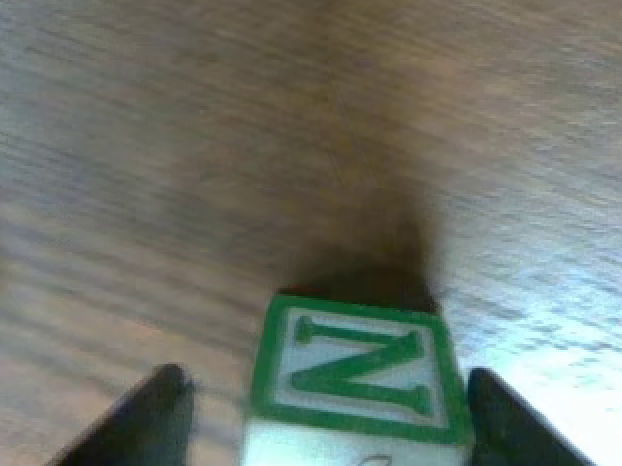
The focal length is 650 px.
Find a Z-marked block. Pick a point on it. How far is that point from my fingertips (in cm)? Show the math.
Where the fingertips would meet: pixel (321, 400), depth ≈ 9.5 cm
Z-marked block: pixel (357, 433), depth ≈ 7.9 cm
Ahead = object depth − fingertip depth = 7.9 − 9.5 = -1.6 cm
Right of the fingertips ≈ 0.4 cm
Down from the fingertips ≈ -0.2 cm
Distance = √(ahead² + right² + down²) = √((-1.6)² + 0.4² + (-0.2)²) = 1.7 cm
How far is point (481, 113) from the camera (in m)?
0.096
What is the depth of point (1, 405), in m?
0.118
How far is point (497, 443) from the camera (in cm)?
7.4
